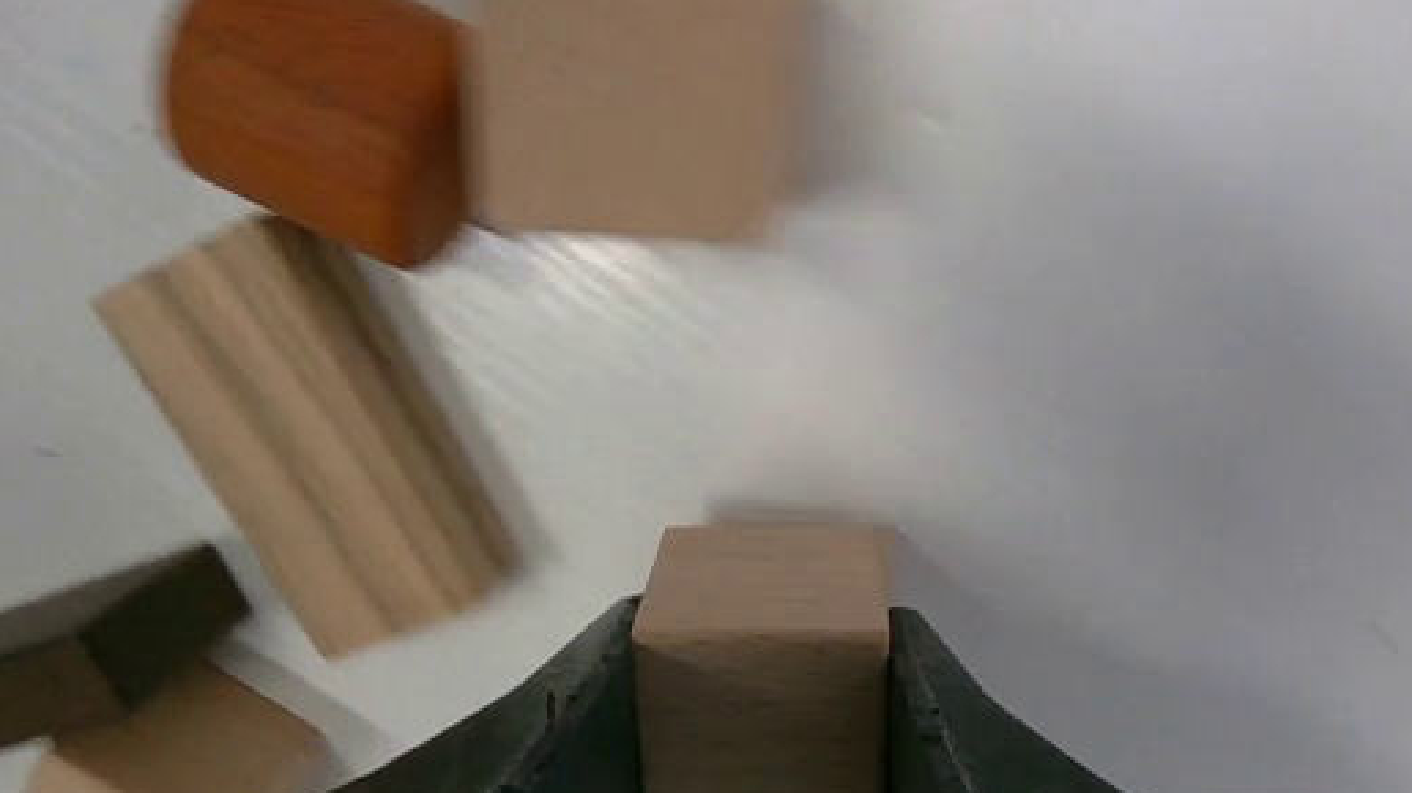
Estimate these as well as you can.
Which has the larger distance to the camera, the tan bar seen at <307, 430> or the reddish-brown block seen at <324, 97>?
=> The tan bar lies farther out.
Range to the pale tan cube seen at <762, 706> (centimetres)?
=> About 12.6 centimetres from the camera.
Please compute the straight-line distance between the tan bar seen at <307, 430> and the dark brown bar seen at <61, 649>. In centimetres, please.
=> About 4.6 centimetres apart.
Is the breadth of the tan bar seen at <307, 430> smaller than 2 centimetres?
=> Nope.
